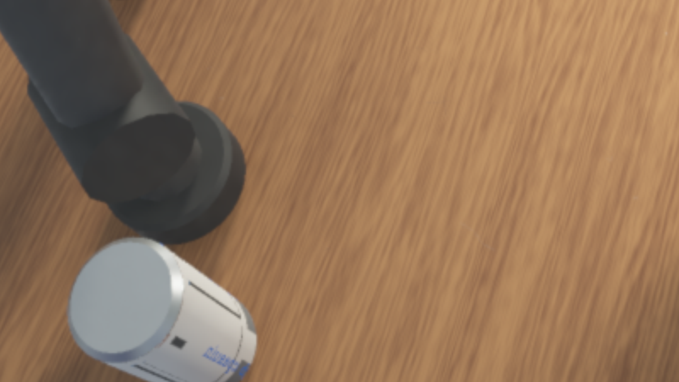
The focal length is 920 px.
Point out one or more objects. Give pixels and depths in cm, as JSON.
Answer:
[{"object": "can", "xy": [160, 320], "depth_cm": 46.9}]

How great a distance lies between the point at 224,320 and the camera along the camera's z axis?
530 millimetres

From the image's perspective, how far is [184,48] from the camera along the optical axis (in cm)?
67.9

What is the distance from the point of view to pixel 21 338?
62.6cm

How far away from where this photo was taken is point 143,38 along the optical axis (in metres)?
0.692
